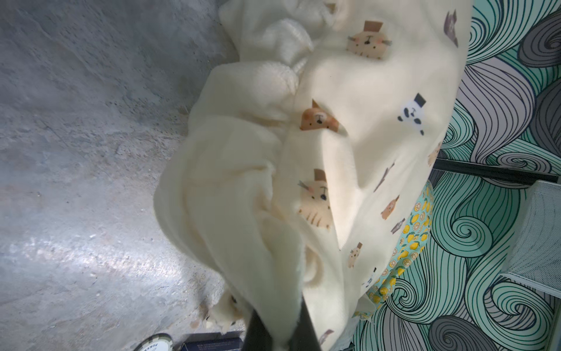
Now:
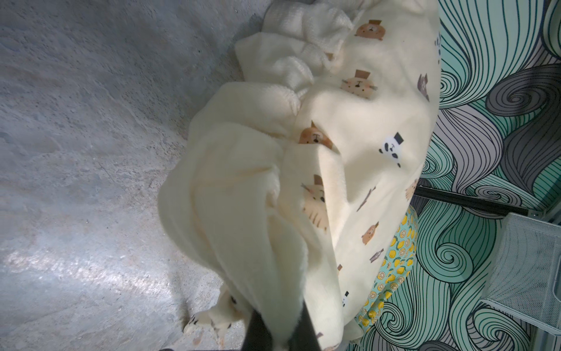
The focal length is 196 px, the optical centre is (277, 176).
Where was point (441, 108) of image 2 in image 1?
[465, 62]
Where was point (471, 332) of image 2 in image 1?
[488, 306]
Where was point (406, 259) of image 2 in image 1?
[421, 234]
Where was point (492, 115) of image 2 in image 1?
[525, 68]
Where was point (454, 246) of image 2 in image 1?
[472, 220]
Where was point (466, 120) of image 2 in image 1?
[493, 76]
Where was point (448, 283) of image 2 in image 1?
[464, 258]
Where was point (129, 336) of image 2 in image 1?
[115, 322]
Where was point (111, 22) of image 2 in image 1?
out of view
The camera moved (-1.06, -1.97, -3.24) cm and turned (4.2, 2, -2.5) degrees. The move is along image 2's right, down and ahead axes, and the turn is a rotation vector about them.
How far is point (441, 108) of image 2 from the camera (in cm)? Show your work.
In image 1: (465, 62)
Lens distortion: small, but non-square pixels can throw off triangulation
Depth by eye ≈ 50.2 cm
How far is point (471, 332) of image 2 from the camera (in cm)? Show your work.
In image 1: (488, 306)
Lens distortion: small, but non-square pixels can throw off triangulation
Depth by eye ≈ 59.7 cm
